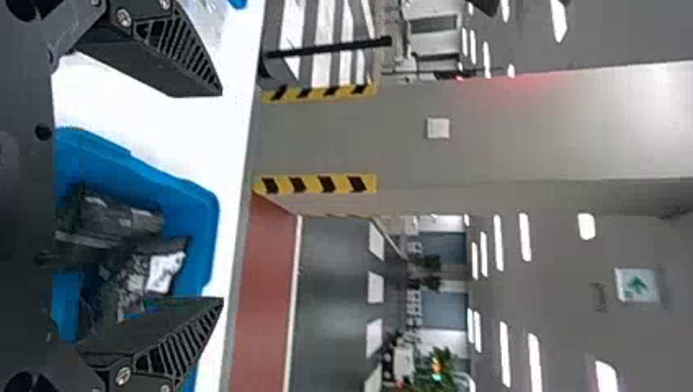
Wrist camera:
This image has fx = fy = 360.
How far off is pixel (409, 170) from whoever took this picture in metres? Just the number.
2.06
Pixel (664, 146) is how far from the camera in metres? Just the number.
1.80
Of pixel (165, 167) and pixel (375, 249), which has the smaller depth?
pixel (165, 167)
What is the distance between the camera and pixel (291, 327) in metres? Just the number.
3.07
